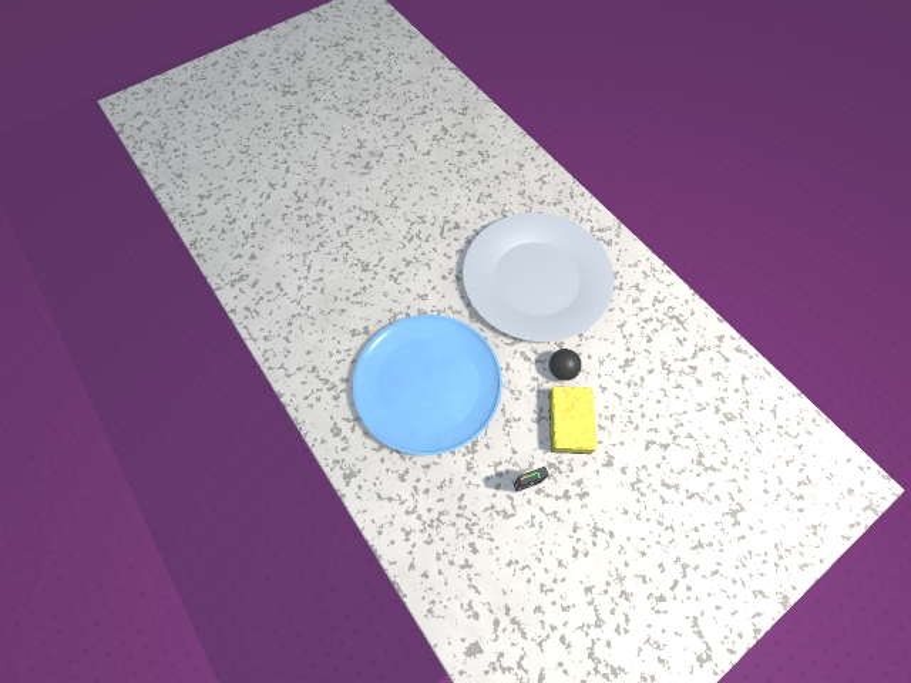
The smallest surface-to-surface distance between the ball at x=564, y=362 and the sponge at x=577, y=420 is 12 millimeters.
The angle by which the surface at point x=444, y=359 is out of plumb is 90 deg.
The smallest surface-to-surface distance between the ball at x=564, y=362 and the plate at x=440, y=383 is 68 millimeters.
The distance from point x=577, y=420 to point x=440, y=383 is 196 millimeters.
